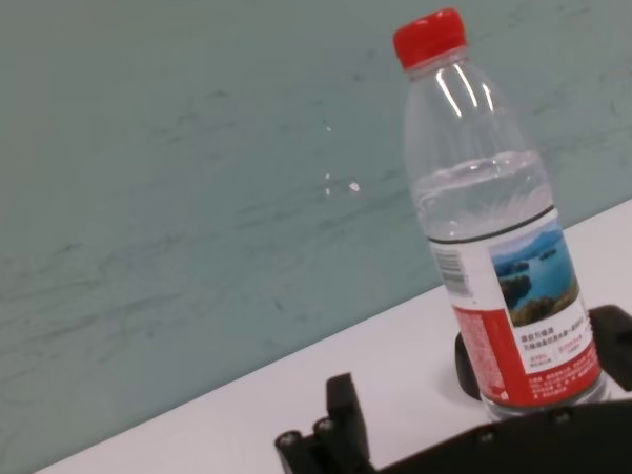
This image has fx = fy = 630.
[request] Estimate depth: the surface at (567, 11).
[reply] 63.4 cm.
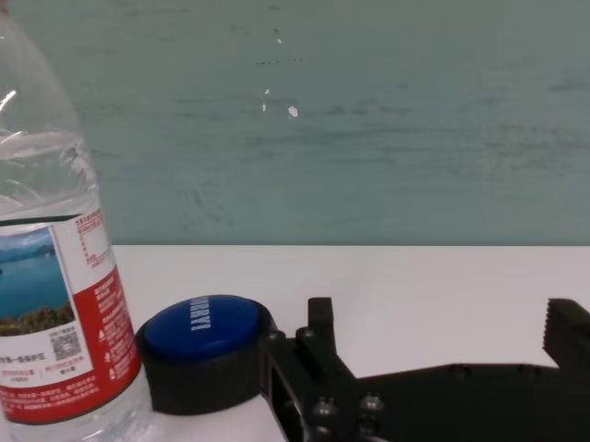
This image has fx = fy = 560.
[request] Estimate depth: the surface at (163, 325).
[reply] 31.7 cm.
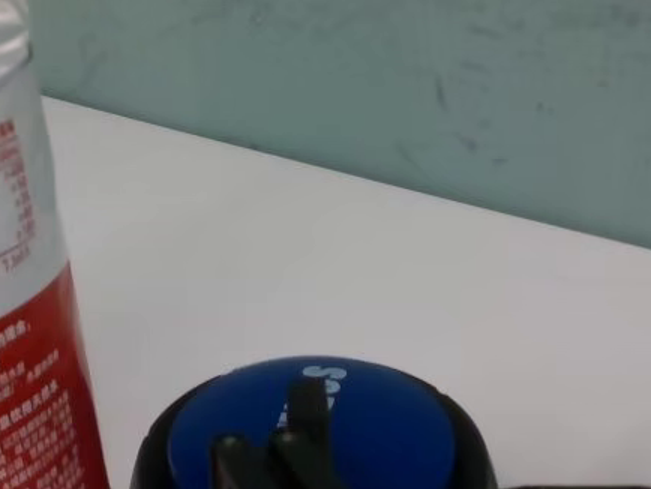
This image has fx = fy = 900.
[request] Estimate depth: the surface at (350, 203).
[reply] 41.9 cm.
